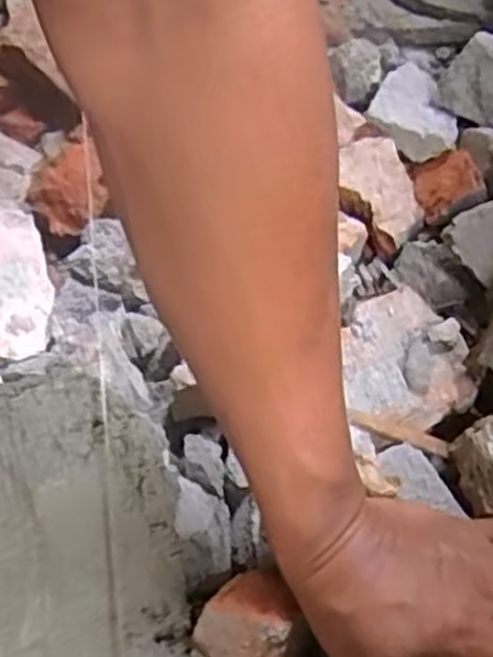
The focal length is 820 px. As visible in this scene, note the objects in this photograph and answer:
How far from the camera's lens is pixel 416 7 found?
23.20 inches

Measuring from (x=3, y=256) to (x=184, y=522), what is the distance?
0.186 m

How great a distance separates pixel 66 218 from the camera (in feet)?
1.713

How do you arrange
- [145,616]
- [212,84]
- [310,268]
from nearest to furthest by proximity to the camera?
1. [212,84]
2. [310,268]
3. [145,616]

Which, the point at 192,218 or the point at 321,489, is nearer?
the point at 192,218

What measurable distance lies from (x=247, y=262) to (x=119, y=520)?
0.167m

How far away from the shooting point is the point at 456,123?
1.746 ft

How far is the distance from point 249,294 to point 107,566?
16.4 centimetres

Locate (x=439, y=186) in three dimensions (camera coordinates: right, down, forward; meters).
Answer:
(0.121, -0.087, 0.511)

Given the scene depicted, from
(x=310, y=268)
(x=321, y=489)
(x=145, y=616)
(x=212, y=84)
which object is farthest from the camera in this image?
(x=145, y=616)

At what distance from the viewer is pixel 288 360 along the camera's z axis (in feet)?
0.995

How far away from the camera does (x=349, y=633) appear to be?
0.324 meters

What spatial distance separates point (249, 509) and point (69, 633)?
108 mm

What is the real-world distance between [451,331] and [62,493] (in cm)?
22.3

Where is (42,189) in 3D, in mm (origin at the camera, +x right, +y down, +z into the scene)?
(-117, -79, 524)

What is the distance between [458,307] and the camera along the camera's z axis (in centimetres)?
48.1

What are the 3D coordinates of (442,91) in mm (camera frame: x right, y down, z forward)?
(126, -148, 532)

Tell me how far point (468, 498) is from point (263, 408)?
0.480ft

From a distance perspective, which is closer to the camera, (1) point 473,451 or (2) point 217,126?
(2) point 217,126

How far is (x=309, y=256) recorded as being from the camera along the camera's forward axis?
287mm

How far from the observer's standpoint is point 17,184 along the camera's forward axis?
0.557 metres

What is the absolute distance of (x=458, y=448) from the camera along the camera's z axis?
0.404m

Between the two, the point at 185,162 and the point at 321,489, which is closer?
the point at 185,162
